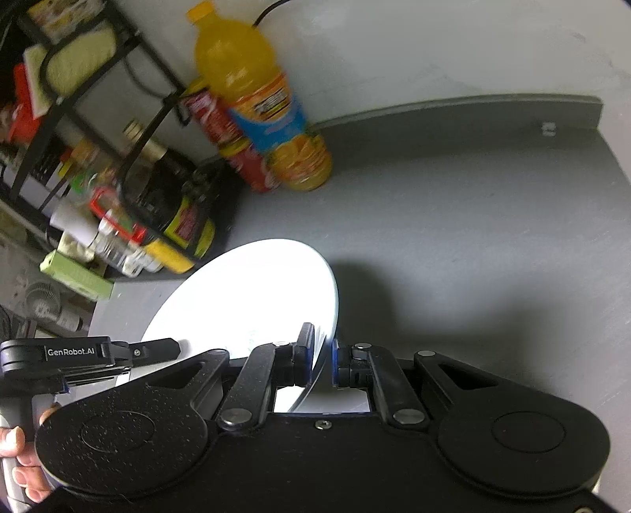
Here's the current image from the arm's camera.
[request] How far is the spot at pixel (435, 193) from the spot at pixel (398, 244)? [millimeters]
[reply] 78 mm
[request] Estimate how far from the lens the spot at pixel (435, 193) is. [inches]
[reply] 12.4 in
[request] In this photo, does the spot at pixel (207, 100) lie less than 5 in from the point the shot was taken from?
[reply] no
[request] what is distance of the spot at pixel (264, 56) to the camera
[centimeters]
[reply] 24.2 cm
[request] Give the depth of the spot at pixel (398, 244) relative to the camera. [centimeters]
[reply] 30.6 cm
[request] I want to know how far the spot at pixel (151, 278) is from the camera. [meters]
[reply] 0.447 m
